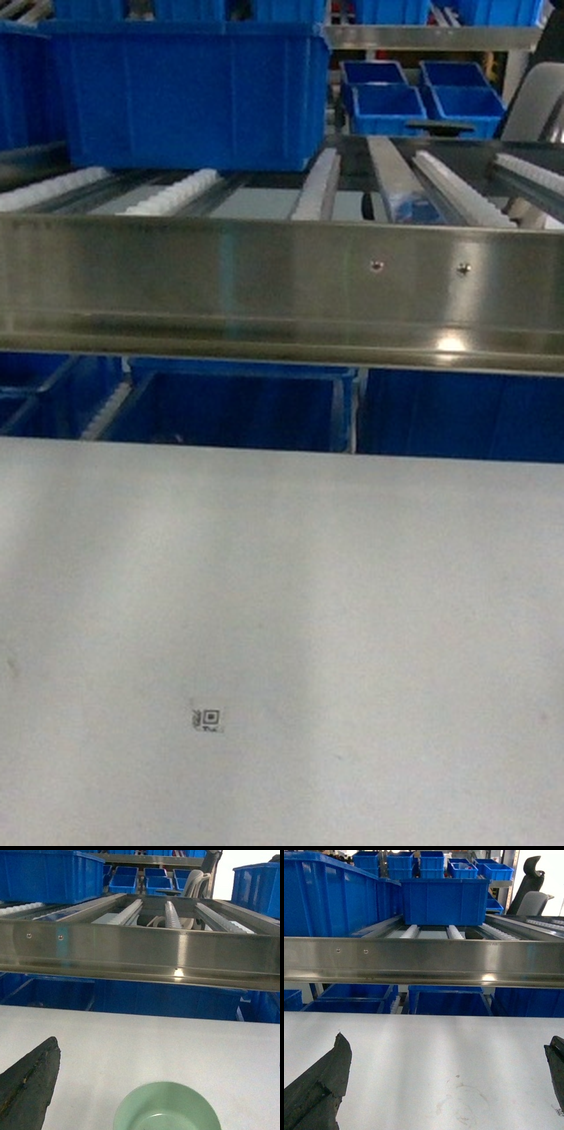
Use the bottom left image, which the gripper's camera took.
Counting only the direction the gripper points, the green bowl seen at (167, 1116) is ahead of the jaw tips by 6 inches.
